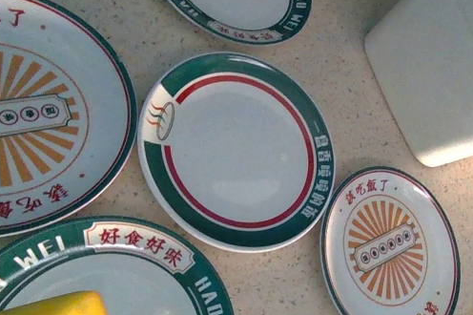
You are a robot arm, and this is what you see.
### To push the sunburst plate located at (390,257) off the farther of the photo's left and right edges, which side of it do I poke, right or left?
Right

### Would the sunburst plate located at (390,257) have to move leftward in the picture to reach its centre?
Yes

